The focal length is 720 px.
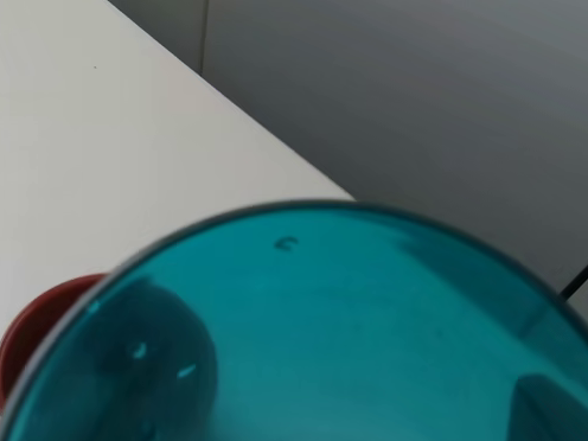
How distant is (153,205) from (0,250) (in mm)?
85

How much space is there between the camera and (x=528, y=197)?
0.544 metres

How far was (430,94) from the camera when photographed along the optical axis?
0.544 m

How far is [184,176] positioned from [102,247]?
0.067 meters

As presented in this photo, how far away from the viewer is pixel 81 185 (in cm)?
42.2

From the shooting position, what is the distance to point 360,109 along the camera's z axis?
23.57 inches

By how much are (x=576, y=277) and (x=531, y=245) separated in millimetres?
41

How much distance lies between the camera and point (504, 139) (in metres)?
0.526

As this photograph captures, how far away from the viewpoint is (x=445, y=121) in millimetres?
550

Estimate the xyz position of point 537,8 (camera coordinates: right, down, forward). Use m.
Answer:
(0.152, -0.132, 0.452)

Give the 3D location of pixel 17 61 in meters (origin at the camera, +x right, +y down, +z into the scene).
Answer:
(-0.176, -0.102, 0.462)

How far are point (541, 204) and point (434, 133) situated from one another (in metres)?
0.096

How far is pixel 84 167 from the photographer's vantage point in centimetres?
42.9

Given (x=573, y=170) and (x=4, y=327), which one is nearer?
(x=4, y=327)

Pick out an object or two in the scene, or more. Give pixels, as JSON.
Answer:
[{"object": "teal cup", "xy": [325, 363]}]

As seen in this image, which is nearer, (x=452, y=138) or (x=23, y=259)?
(x=23, y=259)

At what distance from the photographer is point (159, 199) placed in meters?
0.426
